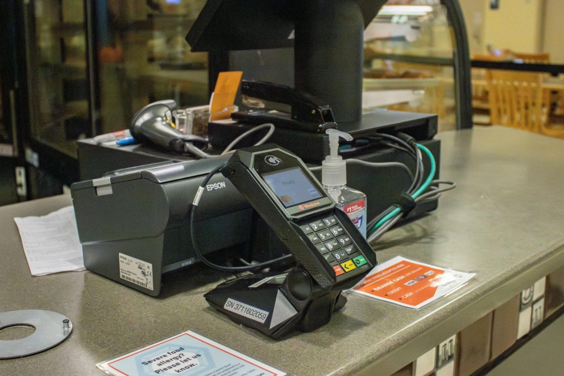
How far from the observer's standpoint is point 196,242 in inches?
29.1

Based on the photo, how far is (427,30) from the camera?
2578 millimetres

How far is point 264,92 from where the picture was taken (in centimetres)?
103

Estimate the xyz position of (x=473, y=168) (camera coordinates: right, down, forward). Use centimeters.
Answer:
(47, -5, 145)

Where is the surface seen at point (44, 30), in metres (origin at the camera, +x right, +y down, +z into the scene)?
(-0.98, -0.65, 2.44)

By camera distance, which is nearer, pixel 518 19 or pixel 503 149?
pixel 503 149

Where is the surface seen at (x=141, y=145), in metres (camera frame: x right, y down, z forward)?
(-0.24, -0.07, 1.01)

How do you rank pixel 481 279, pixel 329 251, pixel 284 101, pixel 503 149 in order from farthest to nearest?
1. pixel 503 149
2. pixel 284 101
3. pixel 481 279
4. pixel 329 251

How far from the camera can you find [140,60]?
2119 millimetres

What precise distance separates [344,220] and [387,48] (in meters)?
2.03

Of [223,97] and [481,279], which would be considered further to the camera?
[223,97]

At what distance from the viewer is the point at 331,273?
598 mm

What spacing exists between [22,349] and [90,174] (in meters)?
0.49

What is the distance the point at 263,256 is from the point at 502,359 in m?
0.46

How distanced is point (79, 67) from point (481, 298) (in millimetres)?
1952

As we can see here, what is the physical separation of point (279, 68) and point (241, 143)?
0.52 metres

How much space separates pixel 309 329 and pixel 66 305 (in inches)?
12.1

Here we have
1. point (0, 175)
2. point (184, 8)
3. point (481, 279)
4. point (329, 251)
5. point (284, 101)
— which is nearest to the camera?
point (329, 251)

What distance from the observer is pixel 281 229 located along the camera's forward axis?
0.62 m

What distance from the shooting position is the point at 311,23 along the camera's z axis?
0.99m

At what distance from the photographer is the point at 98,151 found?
3.33ft

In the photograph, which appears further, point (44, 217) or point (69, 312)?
point (44, 217)

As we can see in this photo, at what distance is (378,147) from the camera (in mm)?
1016
